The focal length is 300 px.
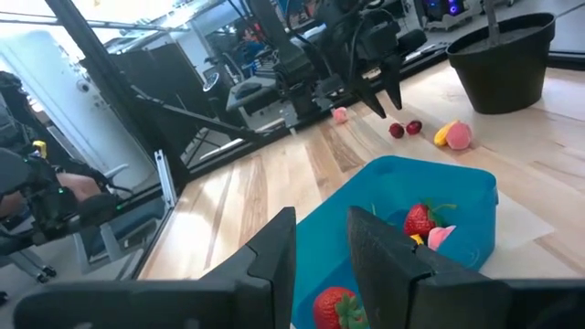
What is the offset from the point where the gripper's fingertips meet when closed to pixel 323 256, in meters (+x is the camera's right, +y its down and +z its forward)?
(0.019, 0.072, 0.186)

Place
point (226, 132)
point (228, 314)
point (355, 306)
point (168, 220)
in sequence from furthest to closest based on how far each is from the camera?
point (226, 132)
point (168, 220)
point (355, 306)
point (228, 314)

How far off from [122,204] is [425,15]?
4.759 metres

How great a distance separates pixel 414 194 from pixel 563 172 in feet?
0.459

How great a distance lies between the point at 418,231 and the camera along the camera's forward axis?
0.279 m

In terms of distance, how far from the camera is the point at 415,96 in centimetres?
59.1

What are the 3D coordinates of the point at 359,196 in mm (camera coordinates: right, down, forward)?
(69, 33, 312)

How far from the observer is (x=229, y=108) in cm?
106.7

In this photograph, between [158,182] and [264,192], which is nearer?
[264,192]

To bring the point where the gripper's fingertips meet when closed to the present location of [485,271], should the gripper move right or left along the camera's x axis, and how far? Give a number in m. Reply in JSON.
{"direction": "right", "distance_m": 0.145}

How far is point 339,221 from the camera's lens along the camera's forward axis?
302 mm

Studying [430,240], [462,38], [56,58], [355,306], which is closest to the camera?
[355,306]

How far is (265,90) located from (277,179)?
600mm

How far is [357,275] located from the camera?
92mm

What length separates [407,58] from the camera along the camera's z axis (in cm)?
76.8

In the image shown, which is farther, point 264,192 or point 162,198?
point 162,198

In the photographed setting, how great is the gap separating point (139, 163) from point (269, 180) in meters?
3.700

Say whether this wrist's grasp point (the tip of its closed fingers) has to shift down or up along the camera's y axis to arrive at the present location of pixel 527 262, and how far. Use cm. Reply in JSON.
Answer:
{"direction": "down", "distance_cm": 5.7}

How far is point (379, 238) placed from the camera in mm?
77

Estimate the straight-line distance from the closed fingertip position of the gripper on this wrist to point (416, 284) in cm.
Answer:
5.3

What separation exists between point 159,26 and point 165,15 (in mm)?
164

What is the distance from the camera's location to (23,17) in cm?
307.6

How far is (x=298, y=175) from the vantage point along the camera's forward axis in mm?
529

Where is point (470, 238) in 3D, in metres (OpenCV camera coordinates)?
(0.128, 0.052, 0.213)

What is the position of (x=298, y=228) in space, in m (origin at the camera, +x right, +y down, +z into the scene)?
(0.005, 0.059, 0.281)

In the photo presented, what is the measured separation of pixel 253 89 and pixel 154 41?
11.383 ft

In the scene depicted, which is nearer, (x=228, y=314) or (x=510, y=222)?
(x=228, y=314)
